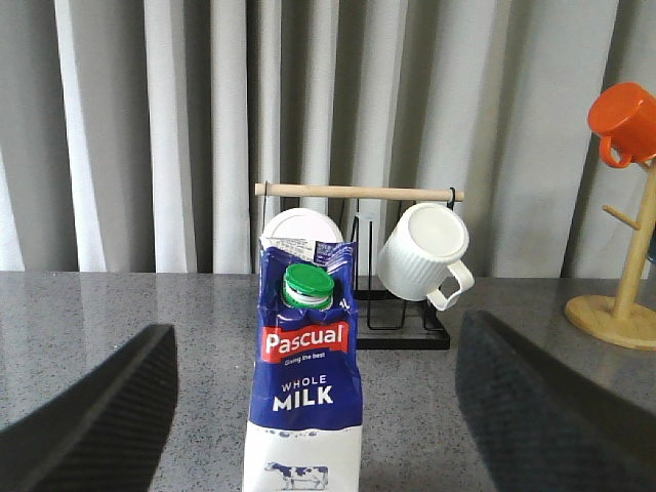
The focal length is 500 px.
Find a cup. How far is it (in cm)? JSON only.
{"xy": [424, 248], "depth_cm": 52.7}
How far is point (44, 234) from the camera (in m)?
0.74
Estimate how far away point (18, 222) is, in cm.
70.7
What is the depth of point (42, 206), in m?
0.72
